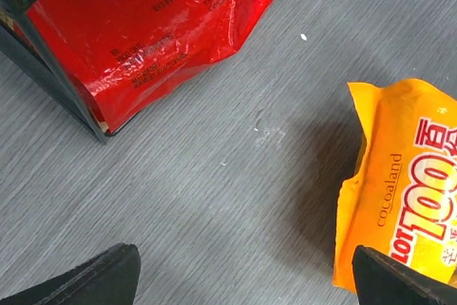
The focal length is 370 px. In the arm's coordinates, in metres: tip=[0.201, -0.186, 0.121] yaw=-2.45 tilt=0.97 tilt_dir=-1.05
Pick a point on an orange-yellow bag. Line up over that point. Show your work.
Orange-yellow bag: pixel (420, 200)
Going straight down, the gripper lands at: (210, 244)
Offset right in the picture ≈ 0.105 m
Offset up in the picture ≈ 0.025 m
Picture right, in the arm's axes = (cos(yaw), sin(yaw)) = (cos(-2.45), sin(-2.45)) = (-0.770, -0.638)
Picture up, in the arm's axes = (-sin(yaw), cos(yaw)) = (0.638, -0.770)
Move = offset right × picture right + offset up × picture up = 0.105 × (-0.770, -0.638) + 0.025 × (0.638, -0.770) = (-0.065, -0.086) m
New position = tip + move = (0.201, -0.186) + (-0.065, -0.086) = (0.136, -0.272) m
Distance to move = √((-0.065)² + (-0.086)²) = 0.108 m
Already lined up (within 0.02 m)? 0.108 ≥ 0.02, so no
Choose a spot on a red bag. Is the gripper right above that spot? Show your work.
Red bag: pixel (129, 38)
Going straight down, the gripper lands at: (210, 244)
Offset right in the picture ≈ -0.048 m
Offset up in the picture ≈ 0.100 m
Picture right, in the arm's axes = (cos(yaw), sin(yaw)) = (cos(-2.45), sin(-2.45)) = (-0.770, -0.638)
Picture up, in the arm's axes = (-sin(yaw), cos(yaw)) = (0.638, -0.770)
Move = offset right × picture right + offset up × picture up = -0.048 × (-0.770, -0.638) + 0.100 × (0.638, -0.770) = (0.101, -0.046) m
New position = tip + move = (0.201, -0.186) + (0.101, -0.046) = (0.302, -0.232) m
Distance to move = √(0.101² + (-0.046)²) = 0.111 m
Lined up (within 0.02 m)? 0.111 ≥ 0.02, so no
